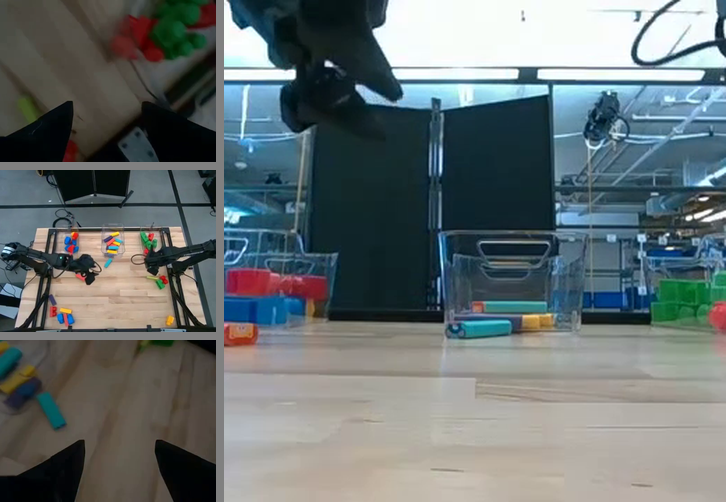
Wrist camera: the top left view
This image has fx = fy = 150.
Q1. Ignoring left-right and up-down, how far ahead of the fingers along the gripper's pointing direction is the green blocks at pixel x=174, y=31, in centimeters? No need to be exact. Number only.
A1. 10

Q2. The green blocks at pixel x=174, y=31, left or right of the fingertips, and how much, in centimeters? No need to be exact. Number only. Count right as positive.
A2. 9

